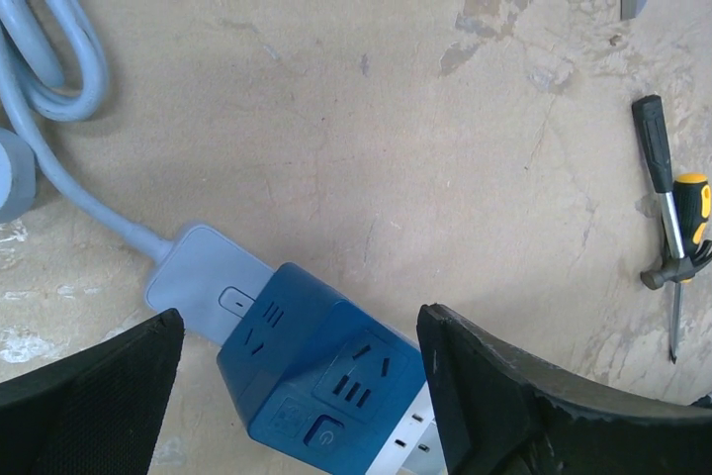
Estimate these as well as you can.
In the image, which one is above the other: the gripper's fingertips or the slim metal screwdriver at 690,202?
The slim metal screwdriver at 690,202
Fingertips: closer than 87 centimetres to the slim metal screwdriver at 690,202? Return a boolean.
True
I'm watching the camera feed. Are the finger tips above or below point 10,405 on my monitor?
Above
